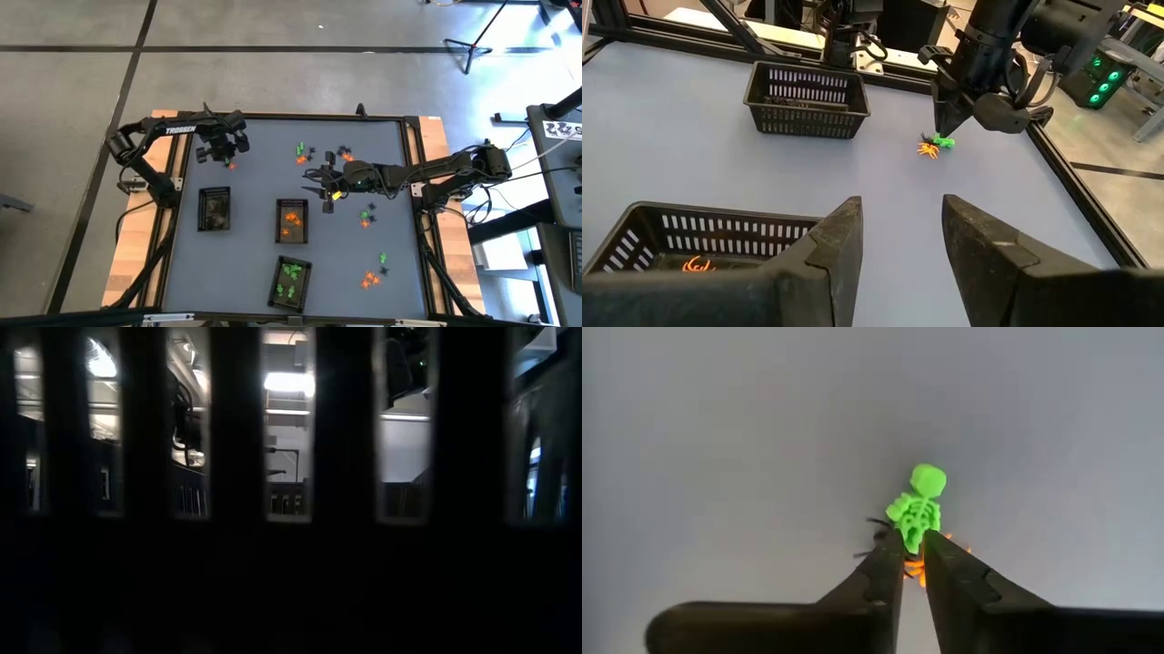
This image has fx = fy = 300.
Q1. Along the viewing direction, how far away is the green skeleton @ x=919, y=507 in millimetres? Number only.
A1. 114

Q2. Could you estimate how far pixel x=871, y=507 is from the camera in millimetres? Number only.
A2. 127

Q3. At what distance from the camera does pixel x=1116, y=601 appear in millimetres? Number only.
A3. 142

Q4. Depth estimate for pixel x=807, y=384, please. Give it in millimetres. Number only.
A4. 109

